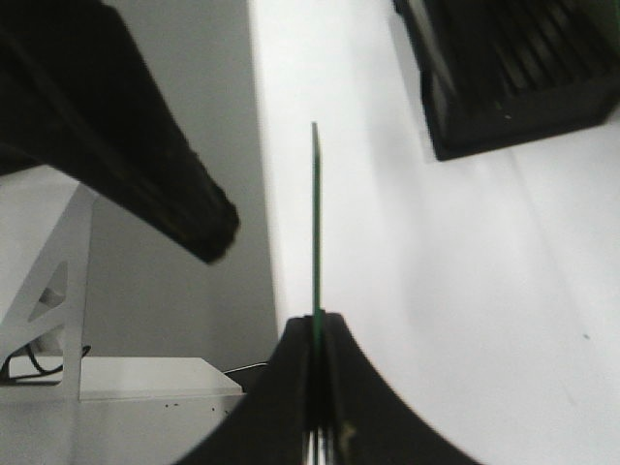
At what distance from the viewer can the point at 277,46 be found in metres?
0.36

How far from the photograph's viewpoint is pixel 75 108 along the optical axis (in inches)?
3.62

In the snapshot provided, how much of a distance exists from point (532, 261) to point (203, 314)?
96.9cm

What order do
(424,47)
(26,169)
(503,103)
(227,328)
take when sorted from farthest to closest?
(227,328), (26,169), (424,47), (503,103)

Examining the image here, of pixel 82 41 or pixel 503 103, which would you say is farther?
pixel 503 103

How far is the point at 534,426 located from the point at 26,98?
22.3cm

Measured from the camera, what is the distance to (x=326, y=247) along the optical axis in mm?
273

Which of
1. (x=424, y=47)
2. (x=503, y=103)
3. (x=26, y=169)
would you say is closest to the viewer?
(x=503, y=103)

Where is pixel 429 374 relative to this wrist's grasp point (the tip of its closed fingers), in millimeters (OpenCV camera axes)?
(56, 41, 112)

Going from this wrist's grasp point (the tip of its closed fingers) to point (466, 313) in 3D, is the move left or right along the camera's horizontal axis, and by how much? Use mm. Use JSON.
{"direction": "right", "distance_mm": 77}

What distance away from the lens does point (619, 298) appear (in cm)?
22.7

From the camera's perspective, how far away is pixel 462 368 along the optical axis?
227 mm

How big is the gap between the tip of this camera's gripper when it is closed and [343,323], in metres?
0.01

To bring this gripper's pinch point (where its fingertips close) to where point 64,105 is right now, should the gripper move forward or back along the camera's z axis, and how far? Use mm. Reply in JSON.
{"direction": "back", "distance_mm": 26}

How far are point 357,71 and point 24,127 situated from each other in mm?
272

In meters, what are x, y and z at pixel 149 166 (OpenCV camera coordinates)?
(-0.034, -0.012, 0.102)

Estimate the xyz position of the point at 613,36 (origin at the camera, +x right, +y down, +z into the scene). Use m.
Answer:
(0.156, -0.094, 0.244)

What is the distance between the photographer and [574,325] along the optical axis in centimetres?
22.6

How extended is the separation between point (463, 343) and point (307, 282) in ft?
0.28

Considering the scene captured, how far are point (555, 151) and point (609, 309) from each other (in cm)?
9.3

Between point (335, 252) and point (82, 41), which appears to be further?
point (335, 252)

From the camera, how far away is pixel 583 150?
268 mm

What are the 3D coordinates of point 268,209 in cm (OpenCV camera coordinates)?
(-2.4, -0.7, 29.6)

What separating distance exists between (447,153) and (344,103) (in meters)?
0.08

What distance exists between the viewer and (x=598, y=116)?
0.888ft

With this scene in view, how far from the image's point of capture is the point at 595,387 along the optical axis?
0.21m

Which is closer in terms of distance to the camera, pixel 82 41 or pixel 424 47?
pixel 82 41
